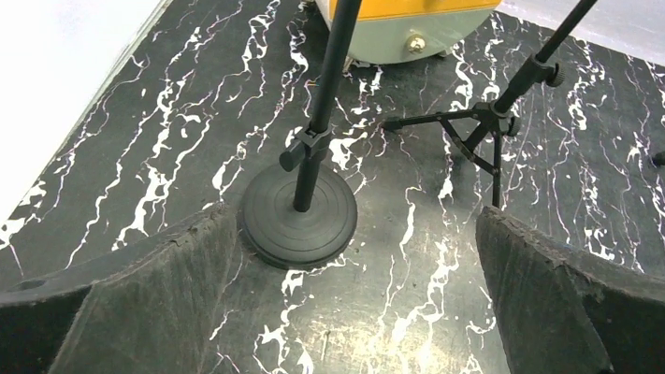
Which side edge, right or left, could the black tripod seen at (498, 123) reach only after the longer sideways trip? Format: JSON Answer: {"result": "left"}
Were the black stand post seen at (297, 219) and the black tripod seen at (498, 123) swapped, would the camera then see the black tripod seen at (498, 123) to the right or left of the black stand post seen at (297, 219)? Format: JSON Answer: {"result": "left"}
